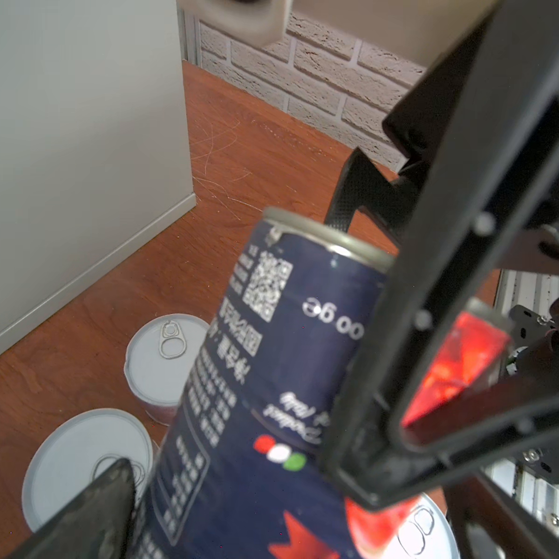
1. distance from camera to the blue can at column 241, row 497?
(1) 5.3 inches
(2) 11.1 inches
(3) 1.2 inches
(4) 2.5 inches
4
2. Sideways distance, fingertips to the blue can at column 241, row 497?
Left: 0.4 inches
